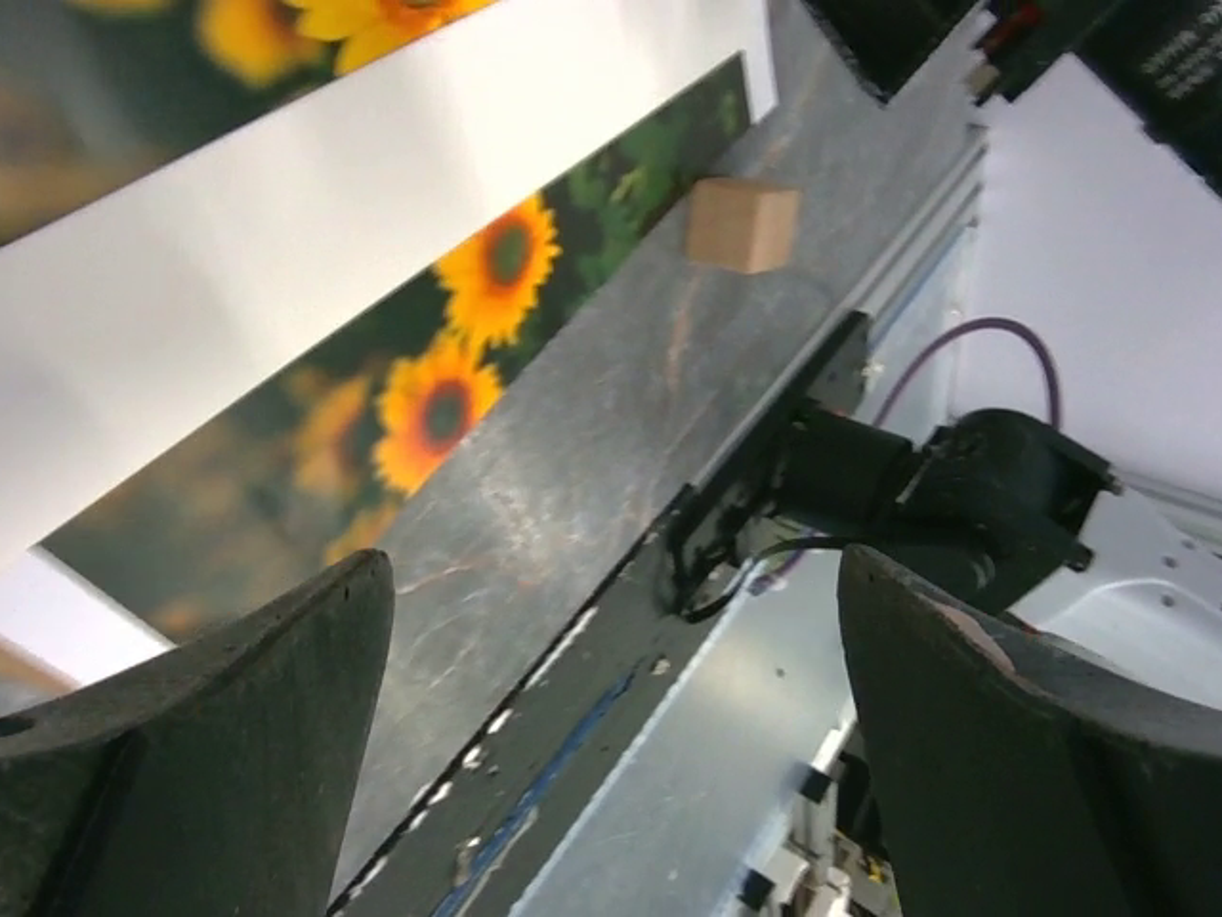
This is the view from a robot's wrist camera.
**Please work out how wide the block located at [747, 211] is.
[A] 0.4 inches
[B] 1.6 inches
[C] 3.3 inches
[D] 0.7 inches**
B

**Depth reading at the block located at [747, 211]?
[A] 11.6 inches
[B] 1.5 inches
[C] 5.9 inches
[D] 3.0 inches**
A

